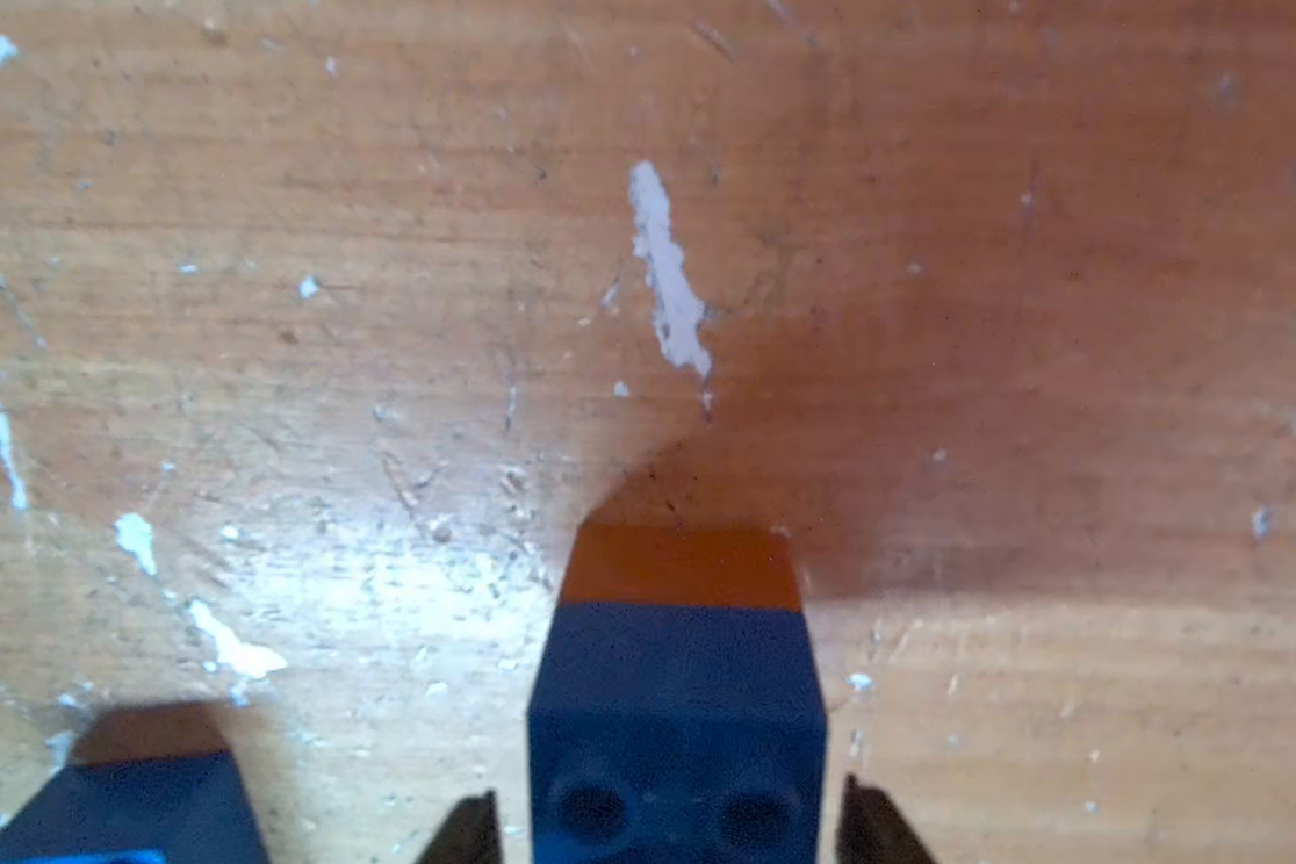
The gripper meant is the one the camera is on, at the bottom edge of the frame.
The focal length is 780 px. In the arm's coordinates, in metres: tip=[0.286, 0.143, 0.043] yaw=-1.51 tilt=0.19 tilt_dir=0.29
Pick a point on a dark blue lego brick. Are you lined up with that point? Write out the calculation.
Dark blue lego brick: at (677, 799)
Spot straight below the gripper: (675, 836)
Gap right in the image ≈ 0.001 m
Gap up in the image ≈ 0.013 m
Image right, in the arm's axes = (cos(yaw), sin(yaw)) = (cos(-1.51), sin(-1.51)) = (0.061, -0.998)
Image up, in the arm's axes = (-sin(yaw), cos(yaw)) = (0.998, 0.061)
Move = gap right * image right + gap up * image up = 0.001 * (0.061, -0.998) + 0.013 * (0.998, 0.061) = (0.013, 0.000) m
New position = tip + move = (0.286, 0.143) + (0.013, 0.000) = (0.299, 0.143) m
Distance to move = sqrt(0.013^2 + 0.000^2) = 0.013 m
Lined up (within 0.02 m)? 0.013 < 0.02, so yes
